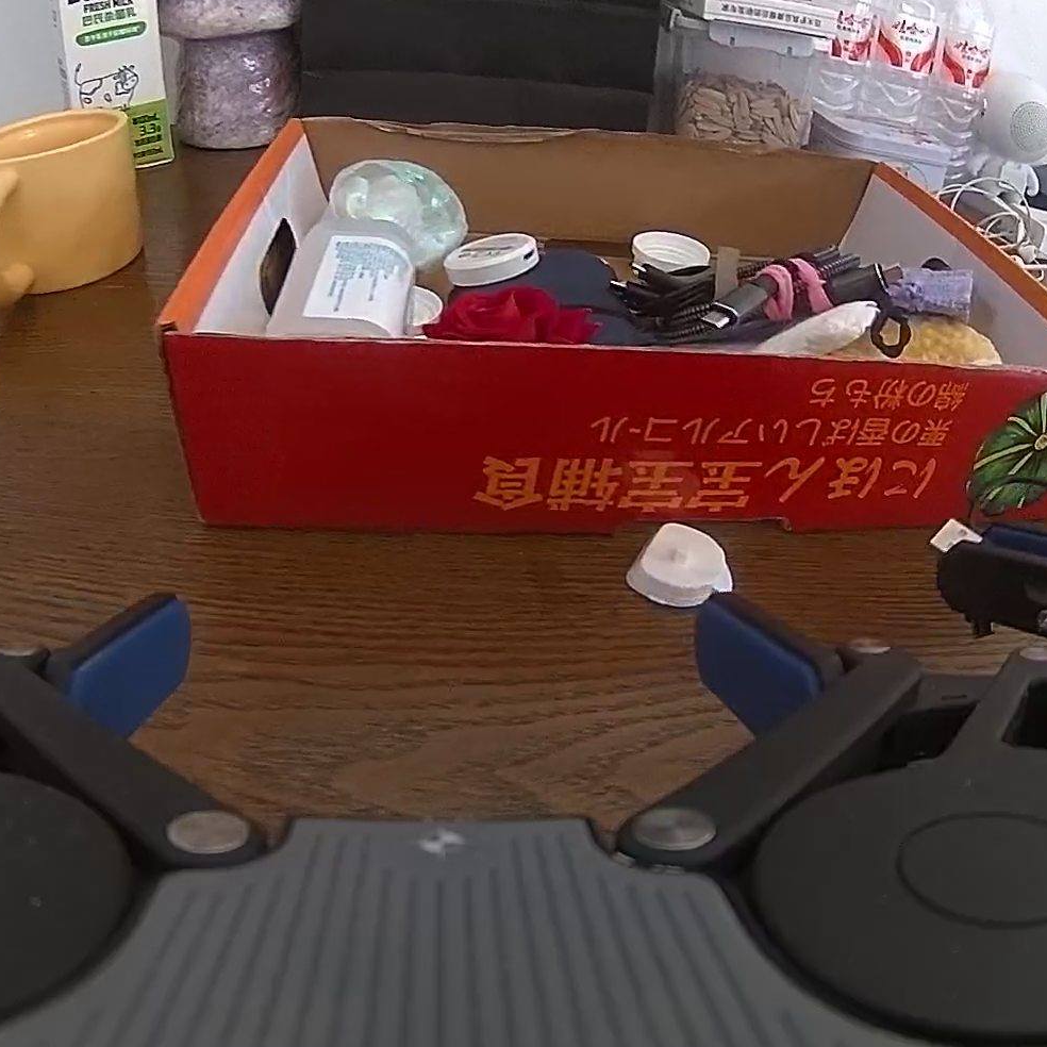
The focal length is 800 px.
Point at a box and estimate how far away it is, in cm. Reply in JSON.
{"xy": [338, 435], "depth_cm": 22.0}
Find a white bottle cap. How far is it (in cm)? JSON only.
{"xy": [492, 258], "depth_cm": 32.6}
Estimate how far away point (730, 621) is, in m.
0.12
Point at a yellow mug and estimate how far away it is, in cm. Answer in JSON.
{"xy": [49, 214], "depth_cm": 35.7}
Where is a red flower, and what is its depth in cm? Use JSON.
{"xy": [498, 315], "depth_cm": 23.7}
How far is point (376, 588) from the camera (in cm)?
22.7
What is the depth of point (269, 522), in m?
0.24
